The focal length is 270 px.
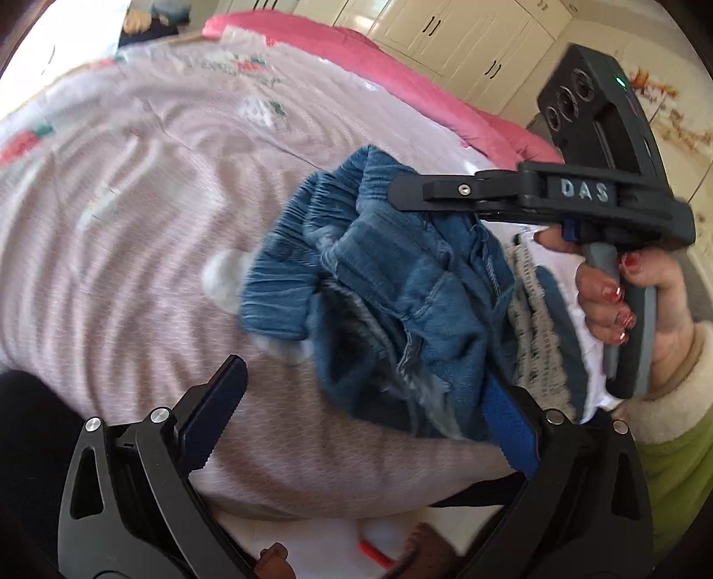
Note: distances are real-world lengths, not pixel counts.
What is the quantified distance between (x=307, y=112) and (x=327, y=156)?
107 millimetres

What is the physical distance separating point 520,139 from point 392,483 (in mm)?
1372

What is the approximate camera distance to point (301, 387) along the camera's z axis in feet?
0.406

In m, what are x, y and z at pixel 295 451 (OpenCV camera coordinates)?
(-0.029, 0.079, 0.110)

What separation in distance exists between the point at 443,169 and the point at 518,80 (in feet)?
9.805

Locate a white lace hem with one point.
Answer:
(534, 321)

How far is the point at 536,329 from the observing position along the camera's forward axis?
201 millimetres

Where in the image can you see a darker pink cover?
(401, 84)

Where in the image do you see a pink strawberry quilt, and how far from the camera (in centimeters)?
(133,222), 11.3 centimeters

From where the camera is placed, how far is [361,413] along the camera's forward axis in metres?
0.126

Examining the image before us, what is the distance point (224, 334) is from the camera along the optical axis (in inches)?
4.56

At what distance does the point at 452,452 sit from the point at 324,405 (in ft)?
0.331

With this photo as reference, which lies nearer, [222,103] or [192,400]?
[192,400]

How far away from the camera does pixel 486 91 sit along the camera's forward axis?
7.039 feet

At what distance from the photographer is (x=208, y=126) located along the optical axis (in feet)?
0.646

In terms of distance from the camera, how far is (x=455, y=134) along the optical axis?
26.45 inches

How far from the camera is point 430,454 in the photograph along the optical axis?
0.473 feet

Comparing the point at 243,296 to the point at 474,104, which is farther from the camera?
the point at 474,104

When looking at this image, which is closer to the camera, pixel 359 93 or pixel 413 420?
pixel 413 420

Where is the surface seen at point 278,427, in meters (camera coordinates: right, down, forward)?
(-0.036, 0.066, 0.111)
